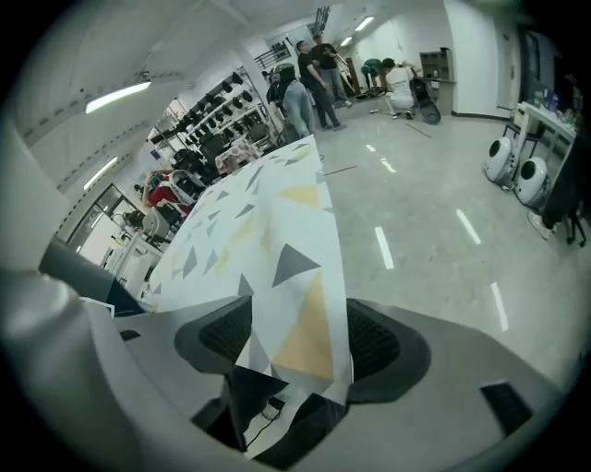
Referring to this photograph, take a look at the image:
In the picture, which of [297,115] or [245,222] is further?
[297,115]

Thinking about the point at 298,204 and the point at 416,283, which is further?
the point at 416,283

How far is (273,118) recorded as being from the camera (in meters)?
2.658

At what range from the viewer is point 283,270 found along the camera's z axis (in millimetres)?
208

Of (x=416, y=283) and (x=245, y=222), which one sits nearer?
(x=245, y=222)

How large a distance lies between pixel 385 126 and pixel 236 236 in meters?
2.847

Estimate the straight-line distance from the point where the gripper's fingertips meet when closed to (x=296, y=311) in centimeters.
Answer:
7.4

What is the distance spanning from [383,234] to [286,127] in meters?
2.620

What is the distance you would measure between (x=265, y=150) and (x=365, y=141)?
7.022ft

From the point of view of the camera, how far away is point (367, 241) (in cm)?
87.4

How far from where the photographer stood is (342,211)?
111.7cm

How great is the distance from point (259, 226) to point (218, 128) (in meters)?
3.538

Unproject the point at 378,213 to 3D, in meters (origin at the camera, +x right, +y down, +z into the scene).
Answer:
(0.616, -0.128, 0.970)

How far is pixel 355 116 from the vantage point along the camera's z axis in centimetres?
253.5

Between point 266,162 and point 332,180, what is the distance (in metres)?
1.047

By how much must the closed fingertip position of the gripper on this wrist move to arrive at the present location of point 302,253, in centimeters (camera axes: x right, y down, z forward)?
(1.6, -1.7, 10.5)

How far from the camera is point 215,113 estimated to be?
220.5cm

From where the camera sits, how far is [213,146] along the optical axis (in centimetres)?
221.1

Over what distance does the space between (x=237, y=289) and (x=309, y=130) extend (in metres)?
2.580

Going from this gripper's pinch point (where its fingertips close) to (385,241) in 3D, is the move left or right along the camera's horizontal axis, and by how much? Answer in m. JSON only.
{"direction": "right", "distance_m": 0.588}

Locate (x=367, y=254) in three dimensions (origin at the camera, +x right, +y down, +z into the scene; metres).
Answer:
(0.445, 0.157, 0.826)

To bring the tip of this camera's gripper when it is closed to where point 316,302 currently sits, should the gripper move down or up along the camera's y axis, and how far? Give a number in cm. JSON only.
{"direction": "down", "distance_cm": 3.5}

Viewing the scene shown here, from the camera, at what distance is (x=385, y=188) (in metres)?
1.085

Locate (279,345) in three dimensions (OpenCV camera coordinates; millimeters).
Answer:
(-21, 140, 142)

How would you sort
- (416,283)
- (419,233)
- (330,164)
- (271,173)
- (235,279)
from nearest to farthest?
(235,279) → (271,173) → (416,283) → (419,233) → (330,164)

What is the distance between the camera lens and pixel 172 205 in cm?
141.5

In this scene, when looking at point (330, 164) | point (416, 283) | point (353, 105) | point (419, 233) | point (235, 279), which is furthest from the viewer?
point (353, 105)
